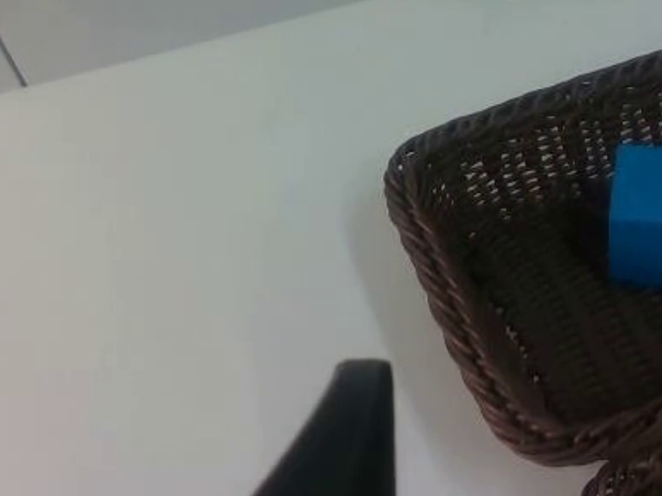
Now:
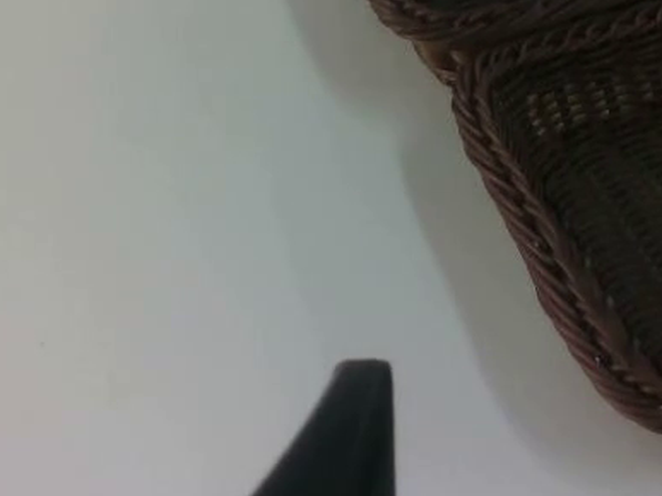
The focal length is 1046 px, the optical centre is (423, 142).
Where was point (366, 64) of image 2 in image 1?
[473, 421]
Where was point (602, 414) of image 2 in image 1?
out of view
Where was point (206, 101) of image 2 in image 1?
hidden
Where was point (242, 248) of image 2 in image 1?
out of view
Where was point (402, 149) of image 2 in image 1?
out of view
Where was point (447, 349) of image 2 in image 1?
out of view
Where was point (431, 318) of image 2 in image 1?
out of view
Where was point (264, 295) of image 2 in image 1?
out of view
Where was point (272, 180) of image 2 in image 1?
out of view
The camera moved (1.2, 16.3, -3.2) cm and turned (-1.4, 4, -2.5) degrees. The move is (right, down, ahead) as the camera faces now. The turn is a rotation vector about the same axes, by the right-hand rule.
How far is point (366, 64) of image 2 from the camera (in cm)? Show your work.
In image 1: (473, 421)
Lens distortion: small
Corrected for the turn = (473, 421) rotated by (1.4, -4, 2.5) degrees = (388, 394)
Shift in y = 394 - 64 = 330 px
Pixels from centre = 394 - 142 = 252 px
Depth = (focal length * move down - pixels from centre * move ahead) / shift = (1046 * 16.3 - 252 * (-3.2)) / 330 = (17049.8 - (-806.4)) / 330 = 17856.2 / 330 = 54.1 cm
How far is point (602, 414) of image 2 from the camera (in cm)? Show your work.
In image 1: out of view, so can't triangulate
Estimated depth ~ 41.7 cm
